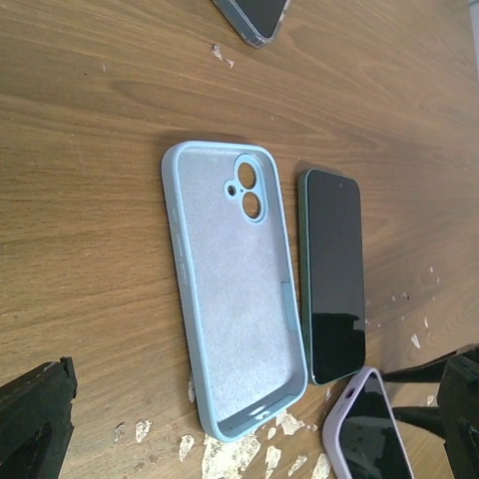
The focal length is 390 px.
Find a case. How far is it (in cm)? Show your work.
Location: (232, 256)
Endpoints: (215, 142), (257, 426)
Size in the image = sqrt((257 - 215)^2 + (426 - 142)^2) = 287 px
Actual size: about 15.0 cm
Distance from the camera = focal length * actual size / size in the image = 390 * 15.0 / 287 = 20.4 cm
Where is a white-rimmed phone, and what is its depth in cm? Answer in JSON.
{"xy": [360, 434], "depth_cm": 27.9}
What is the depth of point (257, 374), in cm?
22.0
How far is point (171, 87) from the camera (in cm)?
19.9
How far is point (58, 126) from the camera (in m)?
0.16
